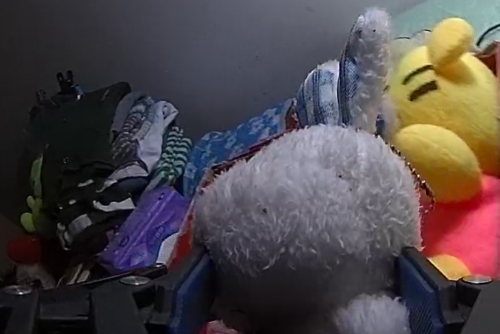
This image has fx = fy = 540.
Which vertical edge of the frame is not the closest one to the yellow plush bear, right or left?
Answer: left
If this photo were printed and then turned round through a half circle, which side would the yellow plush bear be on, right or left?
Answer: left
